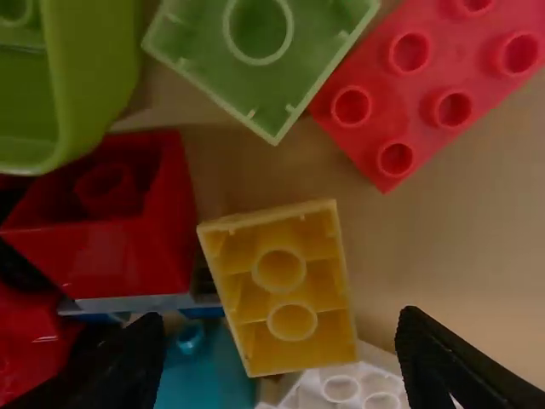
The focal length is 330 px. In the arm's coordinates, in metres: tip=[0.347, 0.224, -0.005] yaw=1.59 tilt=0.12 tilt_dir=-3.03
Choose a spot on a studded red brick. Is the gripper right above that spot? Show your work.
Studded red brick: at (434, 77)
Spot straight below the gripper: (281, 328)
Error right in the image: about 0.035 m
Error up in the image: about 0.066 m
Image right, in the arm's axes = (cos(yaw), sin(yaw)) = (cos(1.59), sin(1.59)) = (-0.019, 1.000)
Image up, in the arm's axes = (-sin(yaw), cos(yaw)) = (-1.000, -0.019)
Move = error right * image right + error up * image up = 0.035 * (-0.019, 1.000) + 0.066 * (-1.000, -0.019) = (-0.067, 0.034) m
Target = tip + move = (0.347, 0.224) + (-0.067, 0.034) = (0.280, 0.258) m
Distance to move = sqrt((-0.067)^2 + 0.034^2) = 0.075 m
Lined up (within 0.02 m)? 0.075 >= 0.02, so no
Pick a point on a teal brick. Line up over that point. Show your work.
Teal brick: at (205, 367)
Spot straight below the gripper: (281, 328)
Error right in the image: about -0.023 m
Error up in the image: about -0.018 m
Image right, in the arm's axes = (cos(yaw), sin(yaw)) = (cos(1.59), sin(1.59)) = (-0.019, 1.000)
Image up, in the arm's axes = (-sin(yaw), cos(yaw)) = (-1.000, -0.019)
Move = error right * image right + error up * image up = -0.023 * (-0.019, 1.000) + (-0.018) * (-1.000, -0.019) = (0.018, -0.023) m
Target = tip + move = (0.347, 0.224) + (0.018, -0.023) = (0.365, 0.201) m
Distance to move = sqrt(0.018^2 + (-0.023)^2) = 0.029 m
Lined up to begin with (within 0.02 m)? 0.029 >= 0.02, so no
